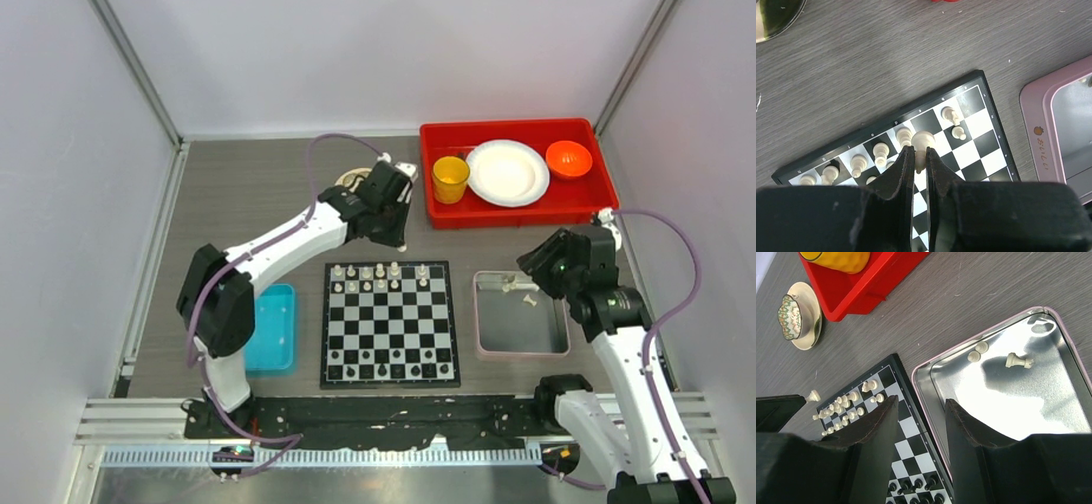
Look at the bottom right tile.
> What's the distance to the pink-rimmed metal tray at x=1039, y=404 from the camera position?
Around 0.251 m.
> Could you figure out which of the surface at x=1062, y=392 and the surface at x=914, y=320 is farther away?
The surface at x=914, y=320.
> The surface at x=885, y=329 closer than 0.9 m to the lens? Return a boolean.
True
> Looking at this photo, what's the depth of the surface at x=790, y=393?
Around 0.584 m.
